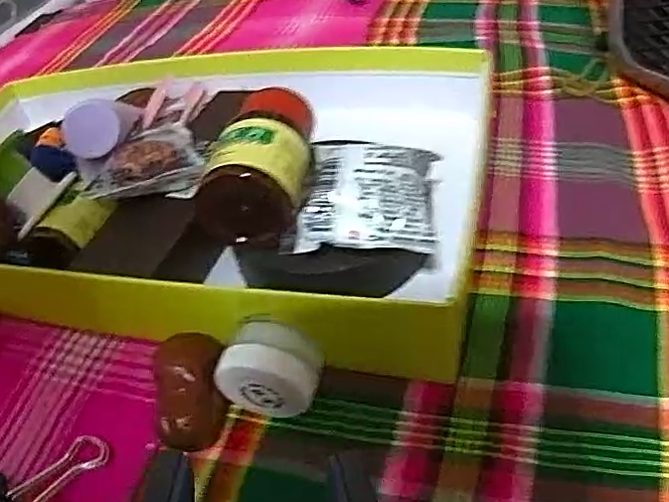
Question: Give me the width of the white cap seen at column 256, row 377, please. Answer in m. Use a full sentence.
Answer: The breadth of the white cap seen at column 256, row 377 is about 0.028 m.

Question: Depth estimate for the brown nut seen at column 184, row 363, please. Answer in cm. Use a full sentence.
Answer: The brown nut seen at column 184, row 363 appears at a camera distance of 17.5 cm.

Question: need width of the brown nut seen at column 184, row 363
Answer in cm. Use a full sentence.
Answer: The real-world width of the brown nut seen at column 184, row 363 is close to 1.7 cm.

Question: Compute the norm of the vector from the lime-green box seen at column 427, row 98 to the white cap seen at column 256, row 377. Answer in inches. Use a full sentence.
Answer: The direct distance between the lime-green box seen at column 427, row 98 and the white cap seen at column 256, row 377 works out to 6.6 in.

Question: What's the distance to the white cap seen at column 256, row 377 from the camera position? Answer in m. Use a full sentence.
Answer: In camera coordinates, the white cap seen at column 256, row 377 has a depth of 0.165 m.

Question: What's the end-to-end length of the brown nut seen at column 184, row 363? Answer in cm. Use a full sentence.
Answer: The real-world length of the brown nut seen at column 184, row 363 comes to approximately 3.5 cm.

